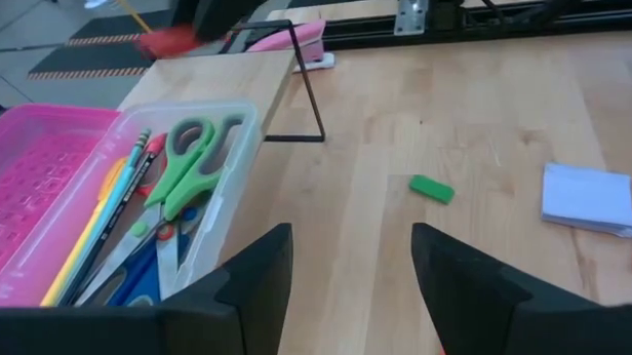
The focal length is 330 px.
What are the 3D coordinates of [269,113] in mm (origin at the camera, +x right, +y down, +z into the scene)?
(-44, -60, 314)

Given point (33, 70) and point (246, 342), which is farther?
point (33, 70)

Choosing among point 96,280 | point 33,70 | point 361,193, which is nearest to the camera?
point 96,280

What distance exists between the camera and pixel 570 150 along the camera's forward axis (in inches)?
14.73

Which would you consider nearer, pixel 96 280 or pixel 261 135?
pixel 96 280

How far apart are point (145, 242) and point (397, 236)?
246 millimetres

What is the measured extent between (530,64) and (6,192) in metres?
0.64

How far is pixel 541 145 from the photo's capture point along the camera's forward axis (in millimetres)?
387

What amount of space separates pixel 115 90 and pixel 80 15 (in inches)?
71.85

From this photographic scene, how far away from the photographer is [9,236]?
277 mm

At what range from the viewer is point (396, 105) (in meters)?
0.49

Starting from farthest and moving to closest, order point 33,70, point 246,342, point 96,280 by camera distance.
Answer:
point 33,70 > point 96,280 > point 246,342

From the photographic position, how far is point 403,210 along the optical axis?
14.91 inches

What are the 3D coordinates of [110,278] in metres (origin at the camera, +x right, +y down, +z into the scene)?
(-0.133, 0.065, 0.215)

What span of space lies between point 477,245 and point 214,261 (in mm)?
259

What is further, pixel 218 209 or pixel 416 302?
pixel 416 302

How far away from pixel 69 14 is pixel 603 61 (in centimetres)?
456.6

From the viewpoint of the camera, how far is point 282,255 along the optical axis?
0.09 meters

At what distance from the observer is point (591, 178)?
13.42 inches

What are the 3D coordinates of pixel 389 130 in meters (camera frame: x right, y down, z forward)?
(0.102, -0.065, 0.460)

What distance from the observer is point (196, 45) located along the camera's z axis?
7.31 inches

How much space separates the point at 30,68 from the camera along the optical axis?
9.510 ft

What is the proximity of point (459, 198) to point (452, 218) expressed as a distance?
2.7 cm
